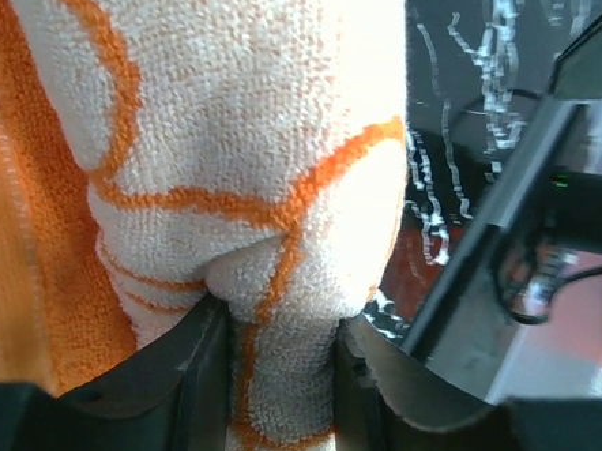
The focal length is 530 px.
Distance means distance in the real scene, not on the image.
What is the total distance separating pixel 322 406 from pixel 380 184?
0.173 feet

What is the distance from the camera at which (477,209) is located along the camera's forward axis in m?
0.36

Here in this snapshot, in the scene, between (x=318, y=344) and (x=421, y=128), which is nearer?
(x=318, y=344)

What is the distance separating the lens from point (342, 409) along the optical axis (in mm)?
92

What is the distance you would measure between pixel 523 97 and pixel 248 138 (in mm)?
340

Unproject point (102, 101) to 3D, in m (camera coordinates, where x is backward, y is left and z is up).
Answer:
(-0.099, 0.037, 0.023)

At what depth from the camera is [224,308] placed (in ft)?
0.38

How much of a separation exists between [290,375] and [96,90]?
7.1cm

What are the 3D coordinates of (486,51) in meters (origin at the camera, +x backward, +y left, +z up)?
(-0.325, -0.113, 0.106)

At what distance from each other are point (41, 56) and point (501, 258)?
14.12 inches

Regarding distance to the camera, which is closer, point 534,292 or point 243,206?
point 243,206

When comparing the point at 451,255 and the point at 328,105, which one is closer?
the point at 328,105

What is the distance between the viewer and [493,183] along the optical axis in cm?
37.0

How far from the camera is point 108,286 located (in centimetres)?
13.6

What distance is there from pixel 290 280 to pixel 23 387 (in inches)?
2.99

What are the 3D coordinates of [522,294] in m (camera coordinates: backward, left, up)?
(-0.428, -0.177, -0.056)

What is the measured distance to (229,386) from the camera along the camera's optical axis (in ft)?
0.38

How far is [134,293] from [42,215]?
30 millimetres

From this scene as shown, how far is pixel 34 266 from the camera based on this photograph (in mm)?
127

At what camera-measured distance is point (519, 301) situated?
1.408ft

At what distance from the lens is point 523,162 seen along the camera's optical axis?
1.326ft

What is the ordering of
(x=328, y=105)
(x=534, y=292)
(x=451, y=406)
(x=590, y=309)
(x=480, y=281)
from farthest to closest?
1. (x=590, y=309)
2. (x=534, y=292)
3. (x=480, y=281)
4. (x=328, y=105)
5. (x=451, y=406)

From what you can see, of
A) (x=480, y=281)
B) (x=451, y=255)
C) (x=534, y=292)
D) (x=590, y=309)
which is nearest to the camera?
(x=451, y=255)
